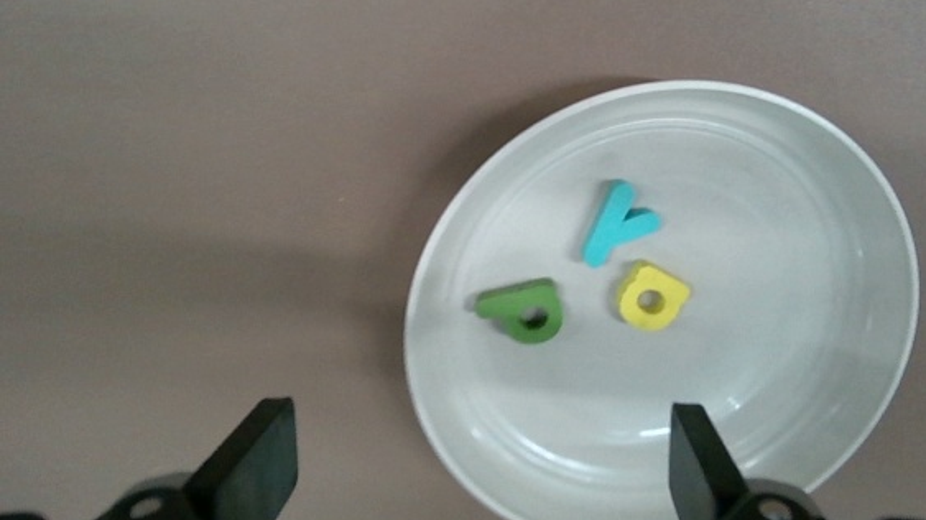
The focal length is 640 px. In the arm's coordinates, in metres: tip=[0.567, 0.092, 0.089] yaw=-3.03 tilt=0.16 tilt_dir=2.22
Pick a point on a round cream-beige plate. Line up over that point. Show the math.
Round cream-beige plate: at (821, 431)
Spot straight below the gripper: (482, 285)
Offset right in the image: about 0.143 m
Offset up in the image: about -0.071 m
Image right, in the arm's axes = (cos(yaw), sin(yaw)) = (cos(-3.03), sin(-3.03)) = (-0.994, -0.111)
Image up, in the arm's axes = (-sin(yaw), cos(yaw)) = (0.111, -0.994)
Move = offset right * image right + offset up * image up = 0.143 * (-0.994, -0.111) + (-0.071) * (0.111, -0.994) = (-0.150, 0.055) m
Goal = tip + move = (0.567, 0.092) + (-0.150, 0.055) = (0.417, 0.147) m
Length of the move = sqrt((-0.150)^2 + 0.055^2) = 0.160 m
Lined up before the move (within 0.02 m)? 0.160 >= 0.02, so no
